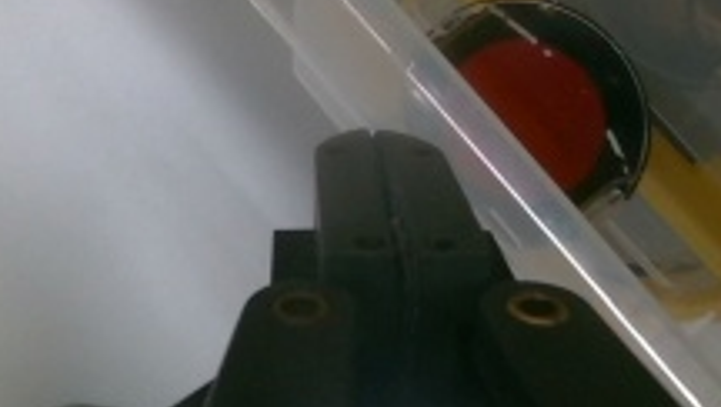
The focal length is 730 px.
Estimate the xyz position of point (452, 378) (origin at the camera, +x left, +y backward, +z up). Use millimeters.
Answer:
(-10, -83, -19)

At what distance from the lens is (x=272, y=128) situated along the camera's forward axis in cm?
30.0

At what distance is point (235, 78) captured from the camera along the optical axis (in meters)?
0.301

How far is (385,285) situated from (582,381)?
2.6 centimetres

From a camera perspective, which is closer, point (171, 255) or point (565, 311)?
point (565, 311)

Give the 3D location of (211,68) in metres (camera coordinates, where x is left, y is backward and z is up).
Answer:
(0.063, -0.301, 0.057)

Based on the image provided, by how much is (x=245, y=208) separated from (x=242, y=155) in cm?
2.2

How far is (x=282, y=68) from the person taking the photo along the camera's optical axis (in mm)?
305

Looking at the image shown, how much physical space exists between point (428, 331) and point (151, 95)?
241 millimetres

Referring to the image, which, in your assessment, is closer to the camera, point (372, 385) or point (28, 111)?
point (372, 385)

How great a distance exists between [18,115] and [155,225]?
0.074m

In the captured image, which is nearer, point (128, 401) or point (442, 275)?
point (442, 275)

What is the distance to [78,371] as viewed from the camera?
0.279m

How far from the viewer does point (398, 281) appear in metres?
0.084

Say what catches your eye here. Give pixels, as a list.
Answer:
- round disc (539, 101)
- pulled-out drawer (472, 128)

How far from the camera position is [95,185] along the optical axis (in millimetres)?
289

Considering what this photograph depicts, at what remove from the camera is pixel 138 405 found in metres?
0.281

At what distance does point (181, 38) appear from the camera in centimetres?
30.1
